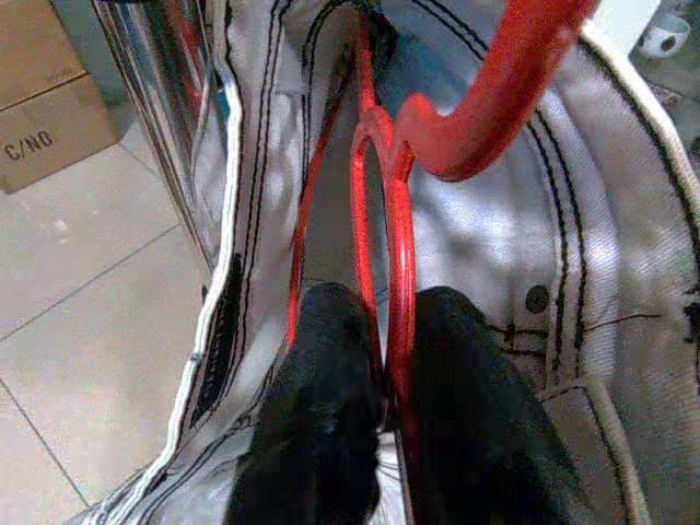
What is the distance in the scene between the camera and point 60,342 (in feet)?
2.938

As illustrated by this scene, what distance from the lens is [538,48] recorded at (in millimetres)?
62

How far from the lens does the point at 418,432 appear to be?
0.063 metres

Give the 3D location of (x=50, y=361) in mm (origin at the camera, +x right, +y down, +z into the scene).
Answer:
(-597, 209, 880)

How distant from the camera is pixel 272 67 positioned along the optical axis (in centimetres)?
12.0

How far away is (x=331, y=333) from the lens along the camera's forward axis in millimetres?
72

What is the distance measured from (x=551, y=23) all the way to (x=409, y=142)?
2.5 centimetres

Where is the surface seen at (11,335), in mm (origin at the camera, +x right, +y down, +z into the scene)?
(-689, 160, 897)

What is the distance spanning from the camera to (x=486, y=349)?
6.5cm

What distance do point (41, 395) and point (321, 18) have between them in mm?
998

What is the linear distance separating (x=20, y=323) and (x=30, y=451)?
10.13 inches

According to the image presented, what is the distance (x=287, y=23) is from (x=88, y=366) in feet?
3.140

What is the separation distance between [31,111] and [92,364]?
1.897ft

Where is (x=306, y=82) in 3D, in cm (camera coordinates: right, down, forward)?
(-1.3, -5.3, 13.4)

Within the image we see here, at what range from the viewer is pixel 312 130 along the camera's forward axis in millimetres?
144

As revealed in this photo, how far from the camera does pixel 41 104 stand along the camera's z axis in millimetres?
979

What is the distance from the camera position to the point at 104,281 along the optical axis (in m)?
0.955

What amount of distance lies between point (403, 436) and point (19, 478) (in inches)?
40.01
